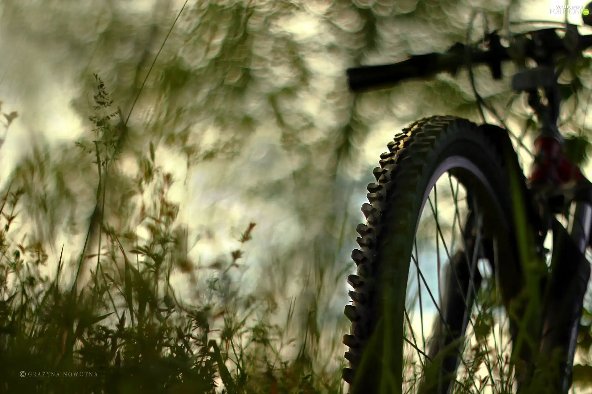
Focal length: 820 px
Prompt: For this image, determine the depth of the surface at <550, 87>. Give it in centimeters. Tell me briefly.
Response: 109.5 cm, roughly.

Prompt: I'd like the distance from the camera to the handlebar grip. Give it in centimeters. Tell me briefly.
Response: 107.2 cm or so.

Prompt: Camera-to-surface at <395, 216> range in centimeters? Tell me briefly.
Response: About 87.3 cm from the camera.

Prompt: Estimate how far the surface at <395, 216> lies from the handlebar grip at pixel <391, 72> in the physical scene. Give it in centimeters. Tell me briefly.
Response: Roughly 27.2 cm.

